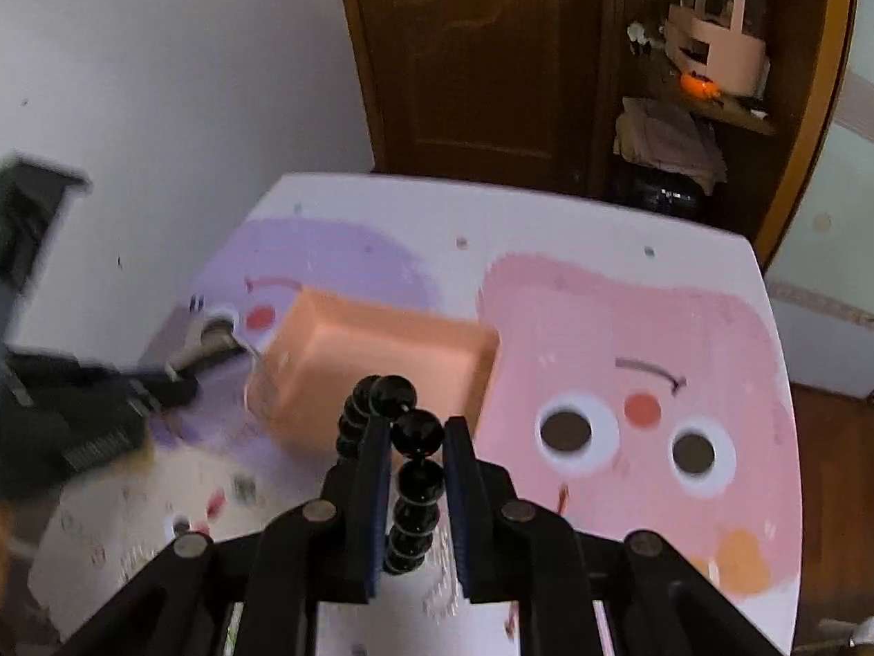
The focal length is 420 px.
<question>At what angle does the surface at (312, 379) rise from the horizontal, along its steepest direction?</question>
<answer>4°</answer>
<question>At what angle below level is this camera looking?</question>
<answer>52°</answer>
